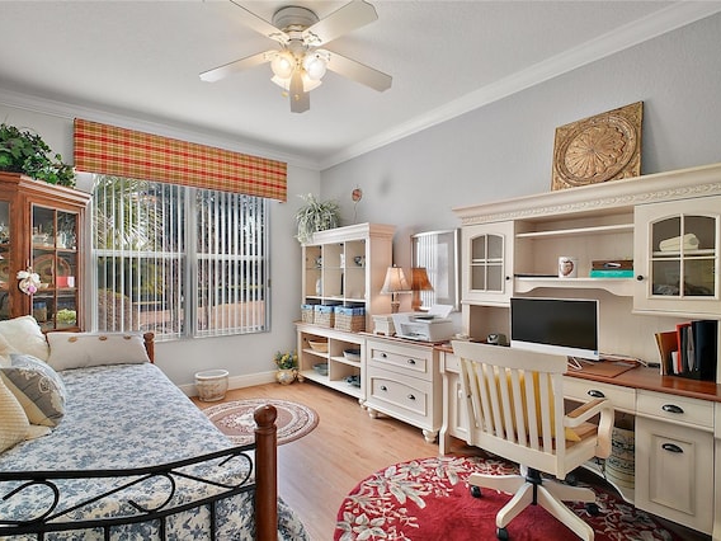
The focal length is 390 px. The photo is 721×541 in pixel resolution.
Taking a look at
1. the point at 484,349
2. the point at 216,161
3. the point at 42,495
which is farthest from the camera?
the point at 216,161

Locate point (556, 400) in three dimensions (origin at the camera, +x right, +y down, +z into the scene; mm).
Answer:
(875, 582, 1770)

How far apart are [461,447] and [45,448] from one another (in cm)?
254

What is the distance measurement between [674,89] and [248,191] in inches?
145

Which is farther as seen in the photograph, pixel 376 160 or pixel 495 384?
pixel 376 160

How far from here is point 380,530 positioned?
77.4 inches

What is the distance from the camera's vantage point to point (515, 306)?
270 centimetres

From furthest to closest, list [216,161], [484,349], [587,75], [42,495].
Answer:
[216,161], [587,75], [484,349], [42,495]

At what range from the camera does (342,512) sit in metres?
2.11

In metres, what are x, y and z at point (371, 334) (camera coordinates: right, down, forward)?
(0.10, 0.60, 3.63)

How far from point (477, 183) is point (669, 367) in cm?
181

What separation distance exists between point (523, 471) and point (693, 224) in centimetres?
156

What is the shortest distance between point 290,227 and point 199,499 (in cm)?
382

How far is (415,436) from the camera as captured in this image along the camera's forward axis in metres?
3.16

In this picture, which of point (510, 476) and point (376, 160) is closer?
point (510, 476)

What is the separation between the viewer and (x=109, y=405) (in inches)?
77.5

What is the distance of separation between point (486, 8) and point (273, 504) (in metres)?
2.56

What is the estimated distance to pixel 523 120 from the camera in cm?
296

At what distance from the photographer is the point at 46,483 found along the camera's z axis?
3.21ft

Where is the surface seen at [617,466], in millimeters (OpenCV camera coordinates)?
(1404, 1074, 2176)

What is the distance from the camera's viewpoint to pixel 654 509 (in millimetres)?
1959

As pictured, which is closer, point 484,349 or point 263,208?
point 484,349

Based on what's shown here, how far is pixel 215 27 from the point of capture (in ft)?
7.42
